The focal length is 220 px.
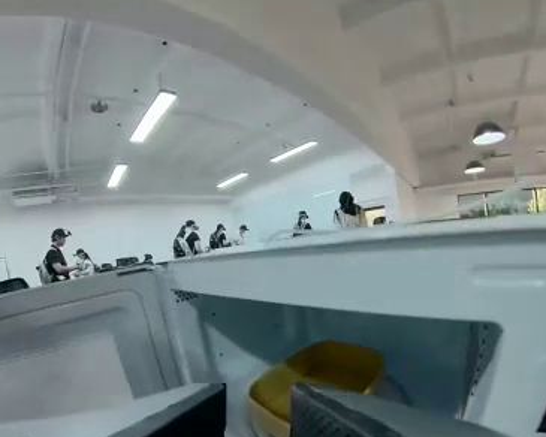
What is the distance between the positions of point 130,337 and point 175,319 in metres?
0.058

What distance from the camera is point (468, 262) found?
7.0 centimetres

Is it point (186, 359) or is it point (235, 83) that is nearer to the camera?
point (186, 359)

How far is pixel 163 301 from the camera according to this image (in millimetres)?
238

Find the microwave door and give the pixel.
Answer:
(26, 358)

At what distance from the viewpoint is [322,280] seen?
0.110m

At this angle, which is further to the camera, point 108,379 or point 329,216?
point 329,216

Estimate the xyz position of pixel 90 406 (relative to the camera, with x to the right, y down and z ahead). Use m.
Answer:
(-0.219, 0.211, 0.159)

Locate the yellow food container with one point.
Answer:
[331,370]

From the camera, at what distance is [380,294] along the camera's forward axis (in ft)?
0.298

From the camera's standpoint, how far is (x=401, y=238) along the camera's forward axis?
8.6 cm

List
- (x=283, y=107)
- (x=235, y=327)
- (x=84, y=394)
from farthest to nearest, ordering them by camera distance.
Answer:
(x=283, y=107), (x=235, y=327), (x=84, y=394)

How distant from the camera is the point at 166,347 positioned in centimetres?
22.9

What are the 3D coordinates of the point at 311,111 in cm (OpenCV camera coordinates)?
(85.4, -237.3, 494.0)

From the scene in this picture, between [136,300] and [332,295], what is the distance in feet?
0.732

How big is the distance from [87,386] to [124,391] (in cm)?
4.6

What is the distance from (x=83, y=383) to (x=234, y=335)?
0.213 m

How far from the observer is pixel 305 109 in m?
4.969

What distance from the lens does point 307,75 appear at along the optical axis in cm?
167.0
